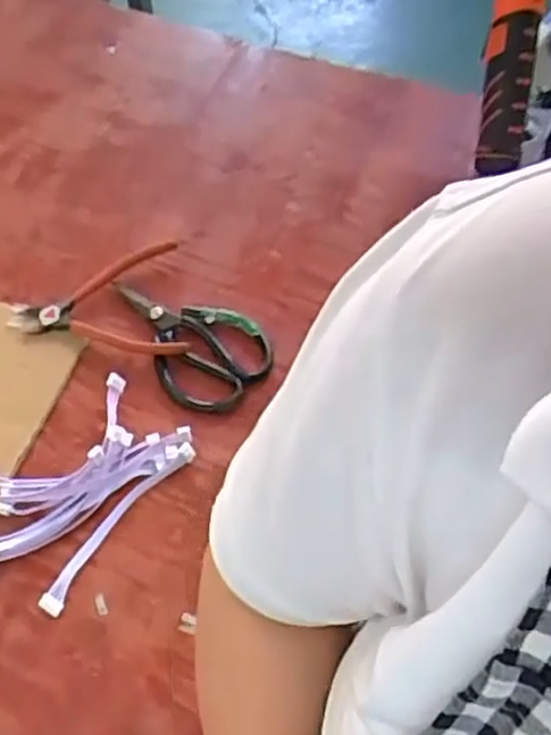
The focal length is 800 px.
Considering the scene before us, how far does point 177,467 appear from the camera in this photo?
2.046 ft

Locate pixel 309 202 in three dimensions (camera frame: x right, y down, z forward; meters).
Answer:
(0.031, -0.148, 0.745)

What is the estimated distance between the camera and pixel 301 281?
0.706 meters

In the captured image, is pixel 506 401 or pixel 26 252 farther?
pixel 26 252

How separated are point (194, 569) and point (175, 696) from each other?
9.3 centimetres

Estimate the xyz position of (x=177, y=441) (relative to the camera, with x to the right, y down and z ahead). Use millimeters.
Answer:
(-77, 59, 626)

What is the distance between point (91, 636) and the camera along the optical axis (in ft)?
1.842

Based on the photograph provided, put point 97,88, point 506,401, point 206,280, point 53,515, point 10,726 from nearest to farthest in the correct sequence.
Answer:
1. point 506,401
2. point 10,726
3. point 53,515
4. point 206,280
5. point 97,88

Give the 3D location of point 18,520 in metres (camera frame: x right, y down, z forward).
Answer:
(-0.197, 0.118, 0.603)

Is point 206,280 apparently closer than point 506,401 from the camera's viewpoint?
No

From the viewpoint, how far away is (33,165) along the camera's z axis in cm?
80.3

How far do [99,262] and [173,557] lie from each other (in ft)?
0.995

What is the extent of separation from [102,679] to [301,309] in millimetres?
341

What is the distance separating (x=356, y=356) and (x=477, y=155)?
21.51 inches

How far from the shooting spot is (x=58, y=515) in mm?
601

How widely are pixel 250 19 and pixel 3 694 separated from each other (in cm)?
190.0

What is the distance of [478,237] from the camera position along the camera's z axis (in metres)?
0.224

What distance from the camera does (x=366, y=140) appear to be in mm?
786

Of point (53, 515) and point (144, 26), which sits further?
point (144, 26)

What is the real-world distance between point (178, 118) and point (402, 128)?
22.1 cm

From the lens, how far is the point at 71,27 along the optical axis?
0.906 meters

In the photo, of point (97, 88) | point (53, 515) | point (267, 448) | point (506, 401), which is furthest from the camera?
point (97, 88)

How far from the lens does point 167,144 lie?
80.6 cm
